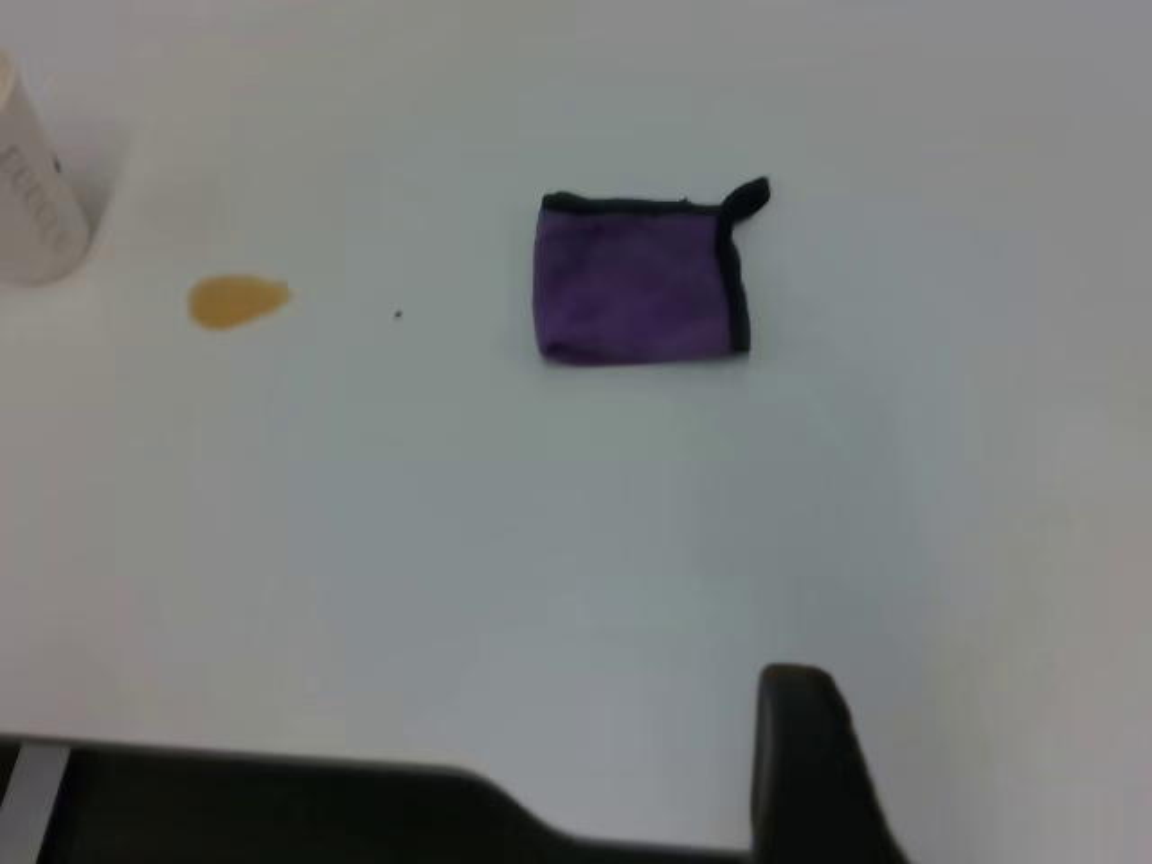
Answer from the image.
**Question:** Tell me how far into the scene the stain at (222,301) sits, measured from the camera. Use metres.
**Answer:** 0.613 m

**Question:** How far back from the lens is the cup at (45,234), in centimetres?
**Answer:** 59.9 cm

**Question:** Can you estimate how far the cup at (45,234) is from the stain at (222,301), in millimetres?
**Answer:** 97 mm

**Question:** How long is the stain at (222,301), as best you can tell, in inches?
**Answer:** 2.2 in

